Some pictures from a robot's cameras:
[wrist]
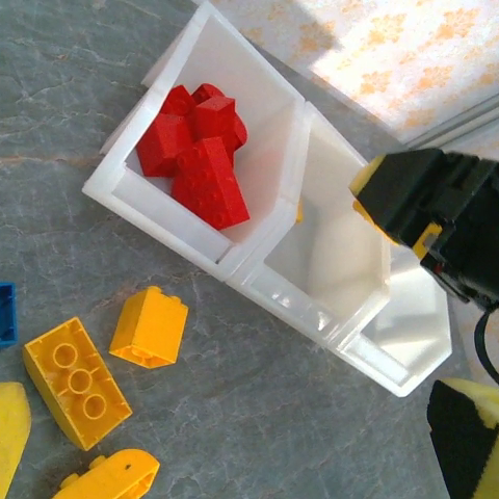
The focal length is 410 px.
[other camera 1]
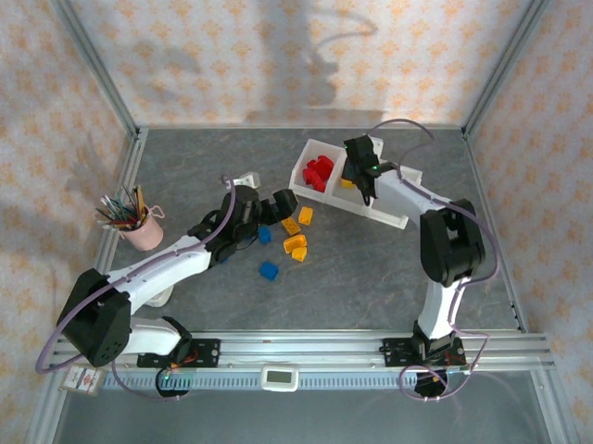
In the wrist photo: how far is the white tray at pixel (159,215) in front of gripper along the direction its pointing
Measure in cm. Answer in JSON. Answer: {"result_cm": 18.5}
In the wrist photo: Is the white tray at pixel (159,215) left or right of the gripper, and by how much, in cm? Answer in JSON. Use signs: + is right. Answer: {"right_cm": -4.5}
